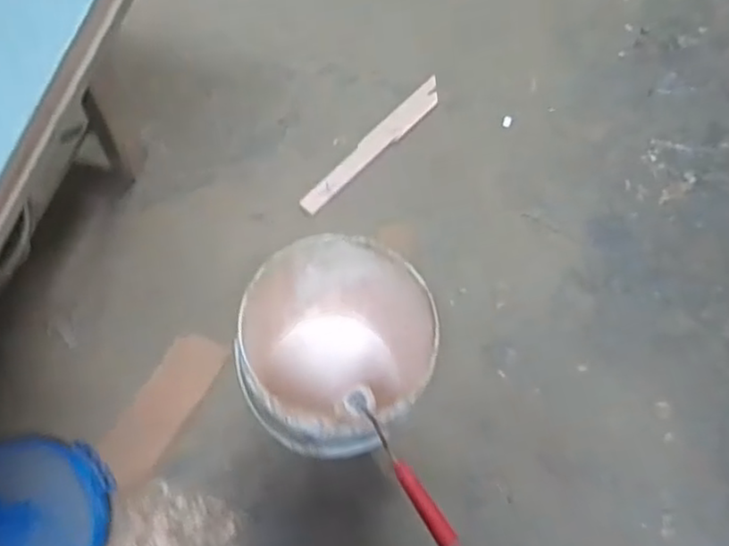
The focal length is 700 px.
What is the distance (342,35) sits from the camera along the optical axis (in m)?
1.723

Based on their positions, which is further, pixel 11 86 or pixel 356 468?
pixel 356 468

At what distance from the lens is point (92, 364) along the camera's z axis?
4.518ft

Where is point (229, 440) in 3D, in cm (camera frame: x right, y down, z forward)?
(-24.9, 30.9, 128.8)

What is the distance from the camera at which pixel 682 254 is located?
59.67 inches

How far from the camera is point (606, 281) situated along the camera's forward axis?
1534 millimetres

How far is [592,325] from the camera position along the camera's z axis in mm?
1495

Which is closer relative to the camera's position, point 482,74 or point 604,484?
point 604,484

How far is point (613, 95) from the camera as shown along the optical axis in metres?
1.674

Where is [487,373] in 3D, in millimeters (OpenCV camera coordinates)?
(242, 198, 1383)

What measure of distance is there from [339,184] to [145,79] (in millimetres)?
548

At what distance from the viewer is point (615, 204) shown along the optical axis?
1598 mm

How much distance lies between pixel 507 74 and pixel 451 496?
98.9cm

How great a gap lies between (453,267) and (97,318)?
75.0cm

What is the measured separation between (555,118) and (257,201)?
73.0 cm

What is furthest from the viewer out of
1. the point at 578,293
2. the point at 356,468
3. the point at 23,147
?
the point at 578,293

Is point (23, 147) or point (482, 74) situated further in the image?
point (482, 74)

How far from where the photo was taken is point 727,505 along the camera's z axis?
1.332 meters

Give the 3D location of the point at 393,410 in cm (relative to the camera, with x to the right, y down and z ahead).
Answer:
(4.3, 20.5, 104.1)

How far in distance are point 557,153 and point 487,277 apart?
35.7cm

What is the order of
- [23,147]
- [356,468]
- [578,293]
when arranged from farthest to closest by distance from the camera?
[578,293], [356,468], [23,147]

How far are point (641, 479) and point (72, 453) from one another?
1074 millimetres

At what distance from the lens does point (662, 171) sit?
1.606 m
